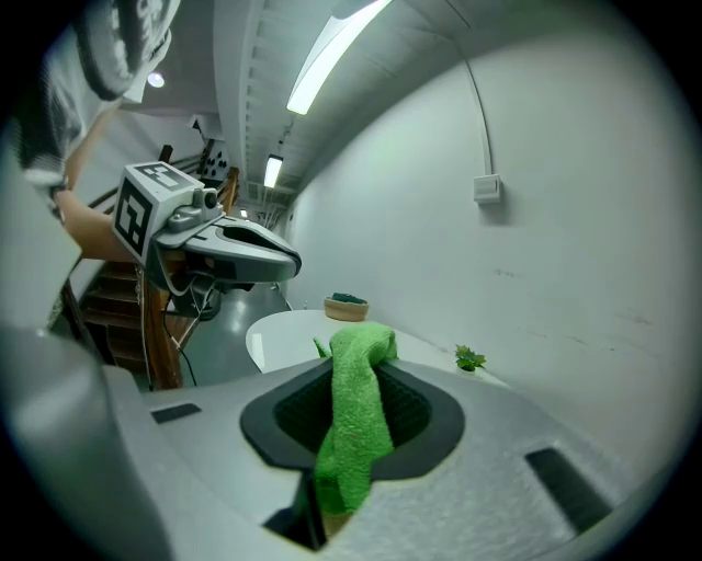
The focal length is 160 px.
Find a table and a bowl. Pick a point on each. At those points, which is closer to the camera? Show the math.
Table: pixel (285, 328), depth ~ 58.5 cm
Bowl: pixel (346, 305), depth ~ 74.2 cm
Compare the depths: 58.5 < 74.2
Answer: table
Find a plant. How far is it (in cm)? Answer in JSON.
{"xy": [468, 357], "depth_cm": 36.2}
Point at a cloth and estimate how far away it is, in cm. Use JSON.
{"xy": [358, 415], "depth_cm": 6.4}
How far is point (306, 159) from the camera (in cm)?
234.5
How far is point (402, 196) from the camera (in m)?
0.78
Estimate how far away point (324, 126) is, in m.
1.57
